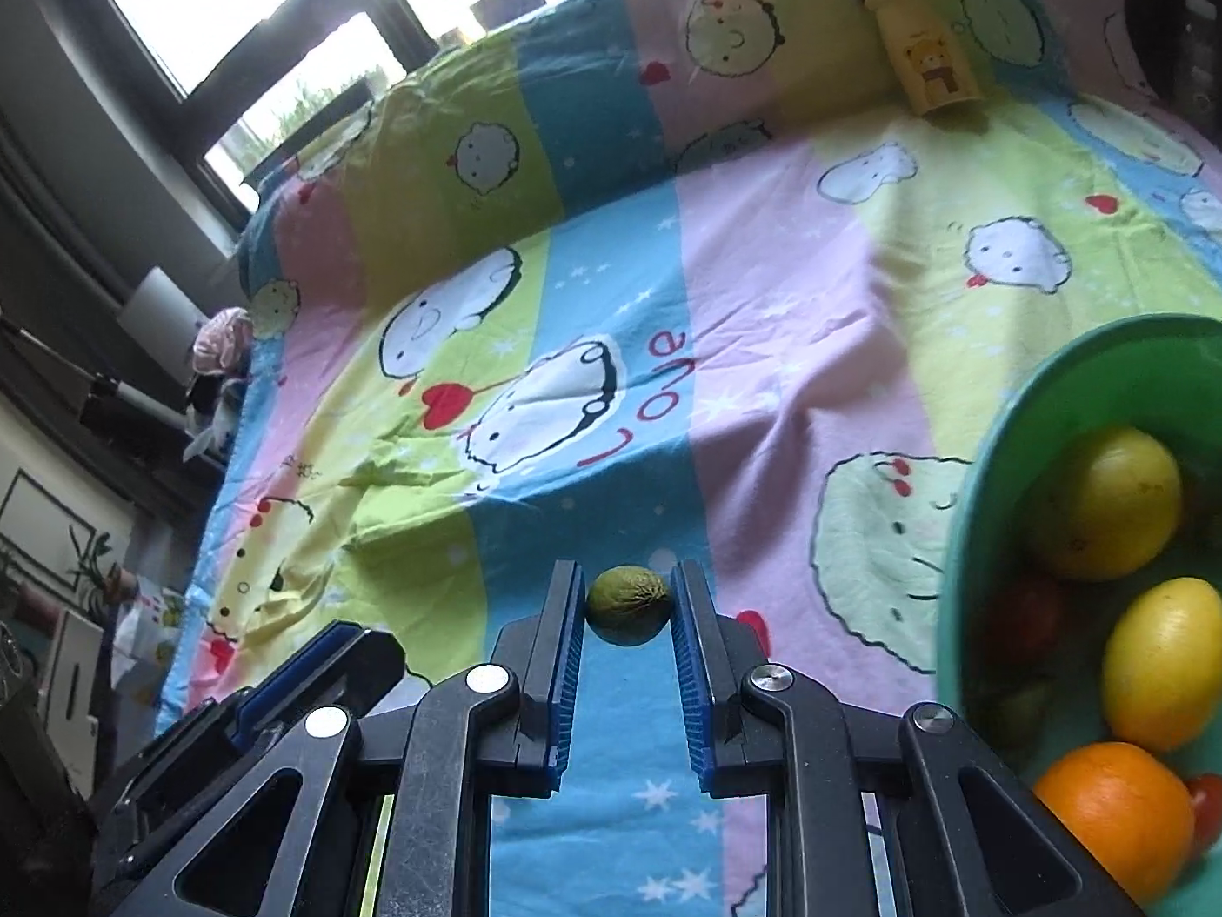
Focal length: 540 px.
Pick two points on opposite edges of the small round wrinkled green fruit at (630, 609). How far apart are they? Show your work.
True span ≈ 2.0 cm
Opposite edges: (630, 565), (630, 646)
Apparent span = 646 - 565 = 81 px
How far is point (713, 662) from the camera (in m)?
0.08
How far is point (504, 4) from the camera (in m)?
0.92
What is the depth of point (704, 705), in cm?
7.4
